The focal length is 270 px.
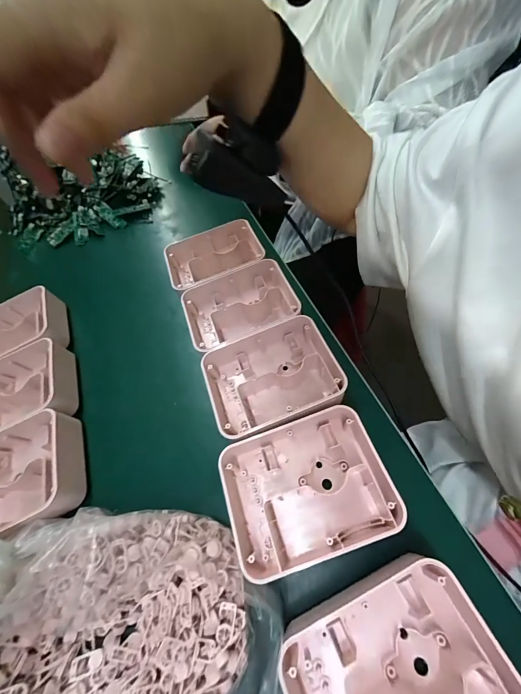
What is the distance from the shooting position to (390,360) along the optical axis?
0.574 m

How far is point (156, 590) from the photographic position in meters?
0.206

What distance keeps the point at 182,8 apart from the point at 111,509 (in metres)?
0.358

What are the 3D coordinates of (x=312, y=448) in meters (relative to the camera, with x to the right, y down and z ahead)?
(0.051, 0.099, 0.265)

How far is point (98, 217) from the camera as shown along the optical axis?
1.642 ft

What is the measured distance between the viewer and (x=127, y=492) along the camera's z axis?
28.3cm

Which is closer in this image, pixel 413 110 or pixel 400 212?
pixel 400 212

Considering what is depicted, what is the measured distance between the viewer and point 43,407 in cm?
28.1

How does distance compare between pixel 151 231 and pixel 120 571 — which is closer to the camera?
pixel 120 571

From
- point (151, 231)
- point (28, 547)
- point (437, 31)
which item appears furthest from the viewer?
point (151, 231)

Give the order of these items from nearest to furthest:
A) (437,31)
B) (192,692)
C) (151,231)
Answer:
(192,692), (437,31), (151,231)

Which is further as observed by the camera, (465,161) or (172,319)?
(172,319)

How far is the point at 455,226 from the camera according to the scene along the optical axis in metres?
0.206

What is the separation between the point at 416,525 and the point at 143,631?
0.754ft

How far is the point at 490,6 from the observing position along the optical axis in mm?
303

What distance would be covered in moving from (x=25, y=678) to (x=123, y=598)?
0.084 m

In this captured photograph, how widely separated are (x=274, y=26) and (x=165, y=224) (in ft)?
1.260

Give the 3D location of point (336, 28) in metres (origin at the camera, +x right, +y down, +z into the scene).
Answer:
(0.102, -0.427, 0.366)

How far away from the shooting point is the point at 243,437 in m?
0.245

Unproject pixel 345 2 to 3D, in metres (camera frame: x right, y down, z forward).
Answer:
(0.107, -0.436, 0.346)

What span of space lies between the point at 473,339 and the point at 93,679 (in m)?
0.386

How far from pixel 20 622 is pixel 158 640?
11.2cm

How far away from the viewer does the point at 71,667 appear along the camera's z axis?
8.12 inches
